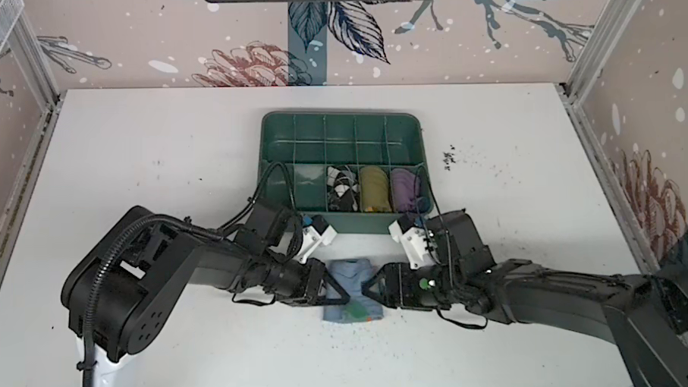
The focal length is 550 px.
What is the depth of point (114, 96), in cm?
123.3
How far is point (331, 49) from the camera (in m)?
1.193
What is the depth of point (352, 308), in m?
0.866
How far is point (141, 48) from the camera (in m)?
1.191
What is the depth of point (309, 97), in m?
1.247
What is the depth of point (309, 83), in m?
1.251
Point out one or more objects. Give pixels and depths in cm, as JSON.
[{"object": "purple rolled sock", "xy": [405, 184], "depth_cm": 98.7}, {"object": "green compartment tray", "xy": [392, 140], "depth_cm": 112.9}, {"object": "olive rolled sock", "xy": [375, 190], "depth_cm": 98.6}]
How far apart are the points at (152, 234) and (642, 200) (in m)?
0.934
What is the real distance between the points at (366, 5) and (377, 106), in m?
0.219
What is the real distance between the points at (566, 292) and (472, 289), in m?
0.148
